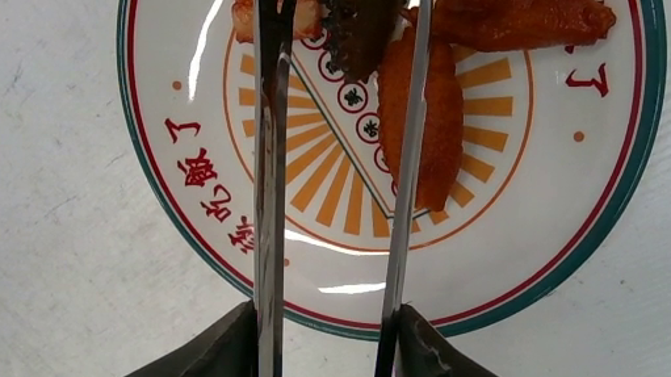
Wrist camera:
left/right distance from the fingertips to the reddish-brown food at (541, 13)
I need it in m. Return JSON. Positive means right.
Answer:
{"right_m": 0.065}
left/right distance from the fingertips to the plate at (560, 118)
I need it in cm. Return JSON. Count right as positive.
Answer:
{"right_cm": 8.2}
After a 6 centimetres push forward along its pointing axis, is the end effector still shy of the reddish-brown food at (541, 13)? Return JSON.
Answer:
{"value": true}
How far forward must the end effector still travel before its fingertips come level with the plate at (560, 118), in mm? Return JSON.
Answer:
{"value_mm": 73}
